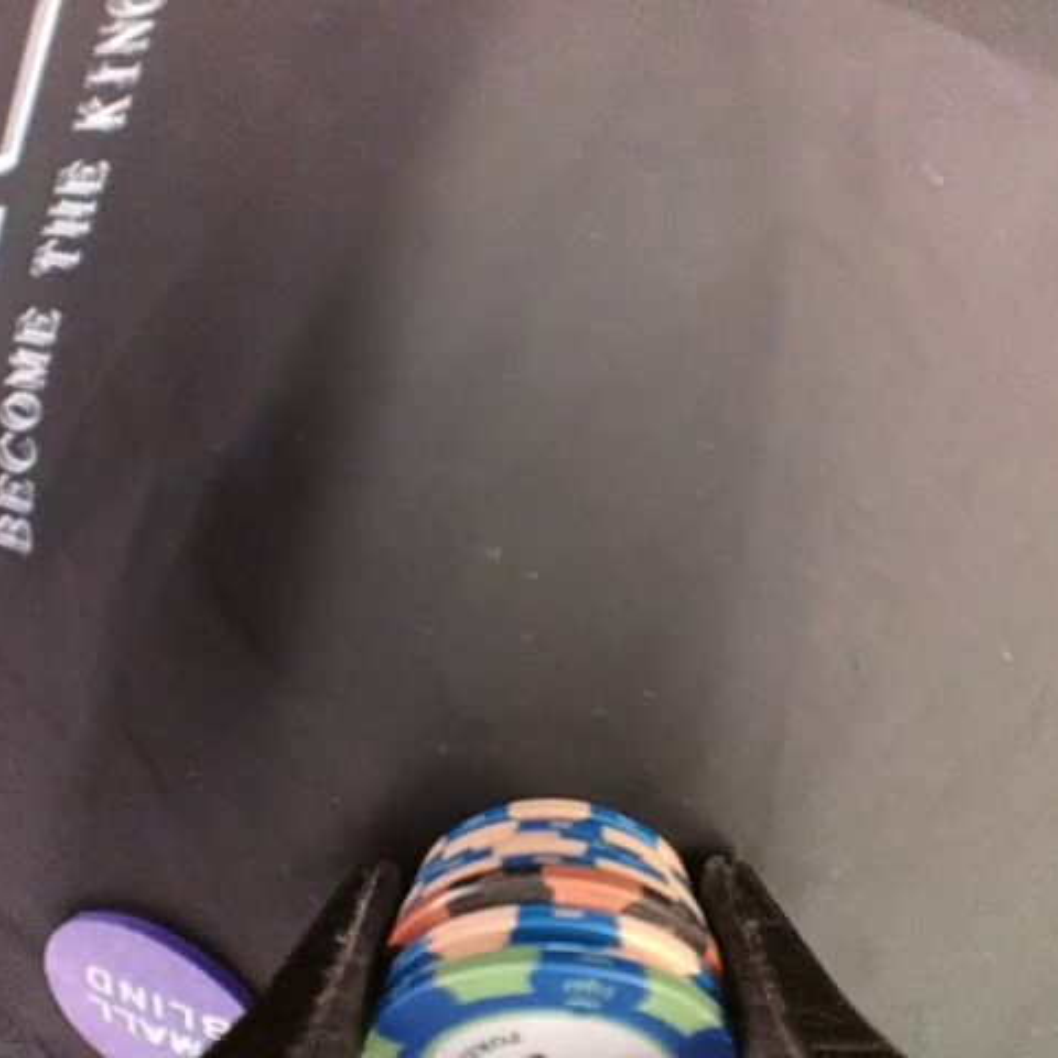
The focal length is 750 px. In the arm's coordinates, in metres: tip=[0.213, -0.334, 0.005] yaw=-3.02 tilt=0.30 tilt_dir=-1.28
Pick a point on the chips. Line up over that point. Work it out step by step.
Chips: pixel (545, 871)
Where the gripper would land: (551, 896)
Error right in the picture ≈ 0.000 m
Error up in the picture ≈ 0.019 m
Picture right, in the arm's axes = (cos(yaw), sin(yaw)) = (cos(-3.02), sin(-3.02)) = (-0.993, -0.121)
Picture up, in the arm's axes = (-sin(yaw), cos(yaw)) = (0.121, -0.993)
Move = error right × picture right + error up × picture up = 0.000 × (-0.993, -0.121) + 0.019 × (0.121, -0.993) = (0.002, -0.019) m
Target = tip + move = (0.213, -0.334) + (0.002, -0.019) = (0.215, -0.353) m
Distance to move = √(0.002² + (-0.019)²) = 0.019 m
Already lined up (within 0.02 m)? 0.019 < 0.02, so yes
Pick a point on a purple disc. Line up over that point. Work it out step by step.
Purple disc: pixel (139, 995)
Where the gripper would land: (551, 896)
Error right in the picture ≈ -0.072 m
Error up in the picture ≈ -0.031 m
Picture right, in the arm's axes = (cos(yaw), sin(yaw)) = (cos(-3.02), sin(-3.02)) = (-0.993, -0.121)
Picture up, in the arm's axes = (-sin(yaw), cos(yaw)) = (0.121, -0.993)
Move = error right × picture right + error up × picture up = -0.072 × (-0.993, -0.121) + (-0.031) × (0.121, -0.993) = (0.068, 0.039) m
Target = tip + move = (0.213, -0.334) + (0.068, 0.039) = (0.281, -0.295) m
Distance to move = √(0.068² + 0.039²) = 0.078 m
Already lined up (within 0.02 m)? 0.078 ≥ 0.02, so no
